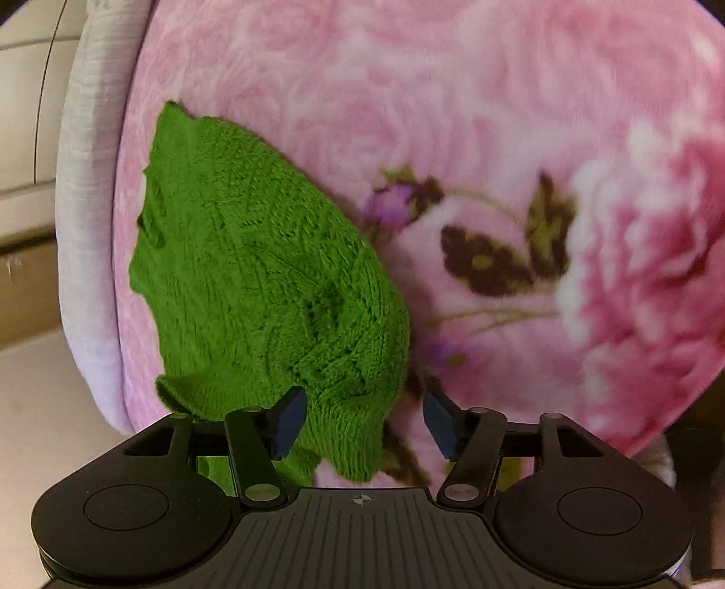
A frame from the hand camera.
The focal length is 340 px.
Question: Which lies at the greater depth: the spot at <71, 364> or the spot at <569, 119>?
Answer: The spot at <71, 364> is deeper.

Question: Please compare the spot at <631, 277> and the spot at <316, 548> and say which is nearer to the camera.
Answer: The spot at <316, 548>, I think.

Question: camera to the spot at <464, 465> distance pls
Answer: Around 6.7 cm.

Question: So which is further, the spot at <467, 316> or the spot at <174, 435>?
Answer: The spot at <467, 316> sits farther back.

Question: For the log: distance between the spot at <467, 316> and the spot at <174, 435>?
Answer: I get 16.9 cm.

Question: How much distance lies between the spot at <569, 119> and the spot at <71, 364>, point to point?
Answer: Just about 261.4 cm.

